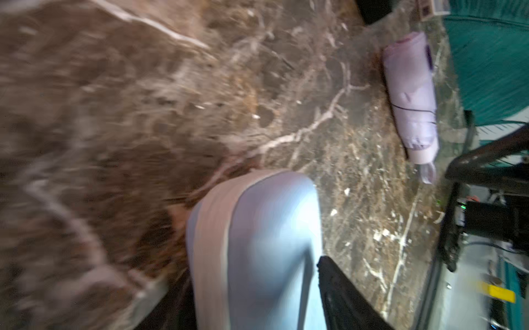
- Looking at this picture, how long is the lilac umbrella at pixel (409, 97)?
- Along its longest axis, the lilac umbrella at pixel (409, 97) measures 22.0 centimetres.
- How far into the scene is the lilac umbrella at pixel (409, 97), counting from the camera?
- The estimated depth of the lilac umbrella at pixel (409, 97) from the camera is 22.9 centimetres.
